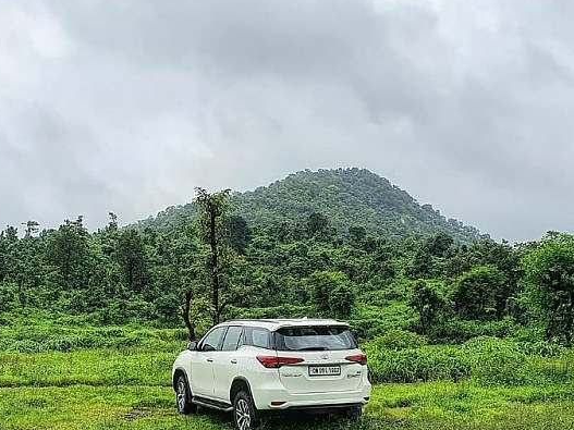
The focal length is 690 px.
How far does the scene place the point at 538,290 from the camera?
22.4 meters

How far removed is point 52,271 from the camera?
48.1 meters

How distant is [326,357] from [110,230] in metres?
56.5

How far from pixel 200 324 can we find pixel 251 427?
2658cm

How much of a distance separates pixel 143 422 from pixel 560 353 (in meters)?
12.4

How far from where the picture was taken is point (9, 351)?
85.4ft

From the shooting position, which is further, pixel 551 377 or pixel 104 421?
pixel 551 377

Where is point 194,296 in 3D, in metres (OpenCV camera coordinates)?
(-3.24, 2.86, 23.76)

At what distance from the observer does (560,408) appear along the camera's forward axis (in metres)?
11.2

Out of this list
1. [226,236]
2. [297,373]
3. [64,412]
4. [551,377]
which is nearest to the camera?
[297,373]

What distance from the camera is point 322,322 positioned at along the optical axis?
9.89 metres

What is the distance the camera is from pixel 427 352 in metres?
19.5

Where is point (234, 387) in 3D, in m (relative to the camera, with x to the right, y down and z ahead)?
(-0.76, 2.49, 9.90)

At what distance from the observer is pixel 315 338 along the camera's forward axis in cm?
966

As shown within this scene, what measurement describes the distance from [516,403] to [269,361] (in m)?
5.44

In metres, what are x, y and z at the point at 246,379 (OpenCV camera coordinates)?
(-0.57, 2.30, 9.56)

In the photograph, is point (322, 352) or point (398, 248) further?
point (398, 248)

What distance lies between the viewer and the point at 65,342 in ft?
93.9

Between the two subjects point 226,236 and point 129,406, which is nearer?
point 129,406

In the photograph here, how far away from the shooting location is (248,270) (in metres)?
47.0

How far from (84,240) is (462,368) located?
4078 cm

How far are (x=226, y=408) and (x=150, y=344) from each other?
1869 cm

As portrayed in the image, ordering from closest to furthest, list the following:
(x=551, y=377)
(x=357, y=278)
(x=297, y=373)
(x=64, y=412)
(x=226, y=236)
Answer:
(x=297, y=373) → (x=64, y=412) → (x=551, y=377) → (x=226, y=236) → (x=357, y=278)
